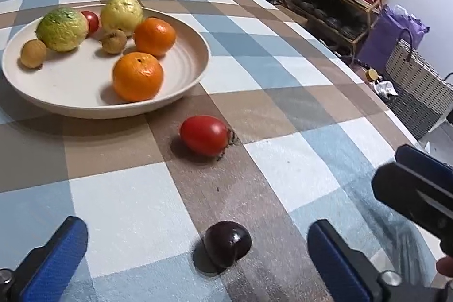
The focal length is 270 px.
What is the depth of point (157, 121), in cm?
21.2
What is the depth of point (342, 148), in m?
0.243
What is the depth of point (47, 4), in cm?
33.9
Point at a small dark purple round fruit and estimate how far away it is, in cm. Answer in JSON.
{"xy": [227, 240], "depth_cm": 13.5}
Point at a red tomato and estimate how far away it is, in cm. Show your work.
Location: (205, 134)
Opposite edges: (187, 118), (223, 151)
Span in pixels = √((223 − 187)² + (151 − 118)²) = 49 px
Physical span ≈ 3.3 cm
Distance = focal length × physical span / span in pixels = 270 × 3.3 / 49 = 18.2 cm
